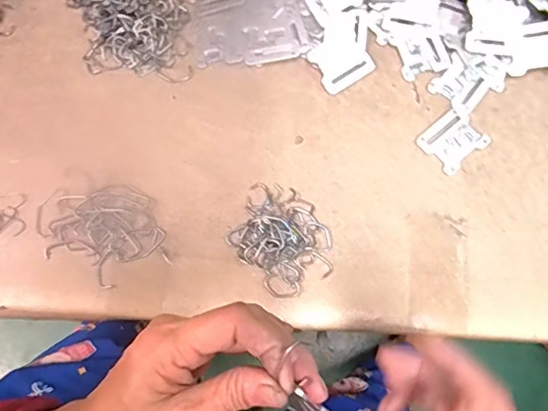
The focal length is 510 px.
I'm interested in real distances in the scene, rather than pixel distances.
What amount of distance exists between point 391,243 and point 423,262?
0.098ft

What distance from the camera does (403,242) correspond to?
1.409 feet

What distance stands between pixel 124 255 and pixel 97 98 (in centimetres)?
15.1

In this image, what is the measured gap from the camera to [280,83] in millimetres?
471

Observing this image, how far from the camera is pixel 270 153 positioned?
1.491 feet

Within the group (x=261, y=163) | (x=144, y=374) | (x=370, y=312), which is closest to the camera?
(x=144, y=374)

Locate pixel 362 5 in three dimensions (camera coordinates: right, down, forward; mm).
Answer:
(82, -185, 474)

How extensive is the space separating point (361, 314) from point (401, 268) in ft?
0.168

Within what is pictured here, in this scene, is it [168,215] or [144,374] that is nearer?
[144,374]

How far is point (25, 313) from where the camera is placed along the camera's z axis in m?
0.421

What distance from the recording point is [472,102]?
0.462 metres

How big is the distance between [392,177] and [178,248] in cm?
19.4

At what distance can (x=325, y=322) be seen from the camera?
412 millimetres

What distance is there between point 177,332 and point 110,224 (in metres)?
0.220

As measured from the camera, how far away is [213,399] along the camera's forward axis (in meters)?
0.239

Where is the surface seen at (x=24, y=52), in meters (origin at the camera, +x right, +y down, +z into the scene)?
(-0.234, -0.143, 0.481)

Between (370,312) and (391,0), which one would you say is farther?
(391,0)

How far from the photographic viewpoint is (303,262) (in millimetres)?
423

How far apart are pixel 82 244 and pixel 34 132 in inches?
4.55

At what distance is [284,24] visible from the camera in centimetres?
47.6

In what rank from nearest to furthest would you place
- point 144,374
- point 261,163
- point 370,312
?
point 144,374 < point 370,312 < point 261,163

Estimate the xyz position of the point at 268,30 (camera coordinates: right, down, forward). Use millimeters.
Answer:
(-5, -163, 477)

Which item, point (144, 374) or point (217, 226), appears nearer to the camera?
point (144, 374)
